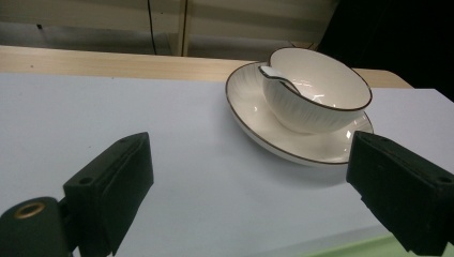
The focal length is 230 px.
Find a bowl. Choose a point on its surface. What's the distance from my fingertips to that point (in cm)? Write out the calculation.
Where the fingertips would meet: pixel (248, 141), depth ~ 11.2 cm
Bowl: pixel (317, 93), depth ~ 28.6 cm
Forward = object depth - fingertip depth = 28.6 - 11.2 = 17.4 cm
Right of the fingertips ~ 10.2 cm
Down from the fingertips ~ -4.9 cm
Total distance = sqrt(forward**2 + right**2 + down**2) = sqrt(17.4**2 + 10.2**2 + (-4.9)**2) = 20.8 cm
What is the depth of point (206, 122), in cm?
26.4
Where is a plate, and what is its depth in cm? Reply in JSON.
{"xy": [316, 150], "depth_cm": 26.0}
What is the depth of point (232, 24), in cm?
145.9
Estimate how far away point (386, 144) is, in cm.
8.0
